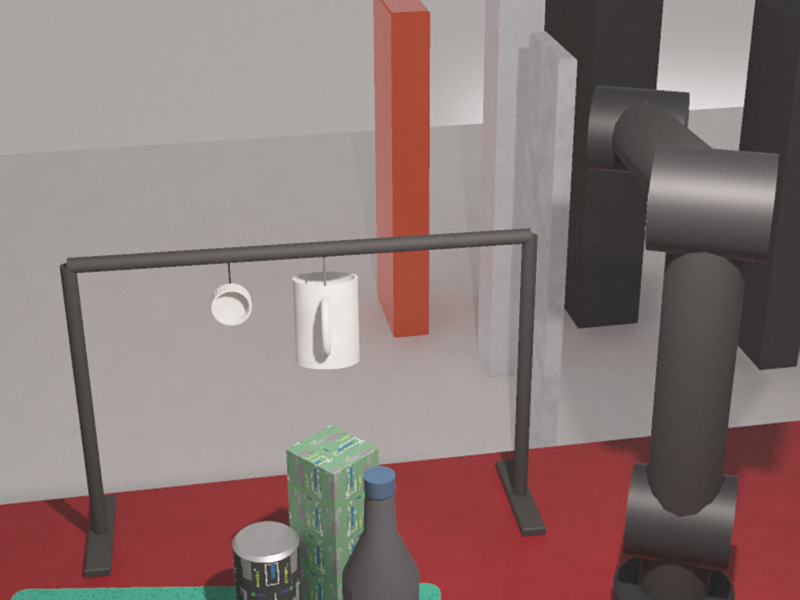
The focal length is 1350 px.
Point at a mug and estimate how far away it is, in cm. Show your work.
Location: (326, 320)
Edge pixels: (325, 286), (327, 368)
Apparent size = √((327 − 325)² + (368 − 286)²) = 82 px
Physical size ≈ 9.9 cm
Distance from the camera = focal length × physical size / apparent size = 1350 × 9.9 / 82 = 163.0 cm
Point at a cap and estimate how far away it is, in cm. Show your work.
Location: (231, 304)
Edge pixels: (211, 304), (251, 304)
Apparent size = 251 − 211 = 40 px
Physical size ≈ 4.6 cm
Distance from the camera = focal length × physical size / apparent size = 1350 × 4.6 / 40 = 155.2 cm
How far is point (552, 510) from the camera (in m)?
1.734
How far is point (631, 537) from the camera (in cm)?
146.7
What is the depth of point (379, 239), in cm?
156.2
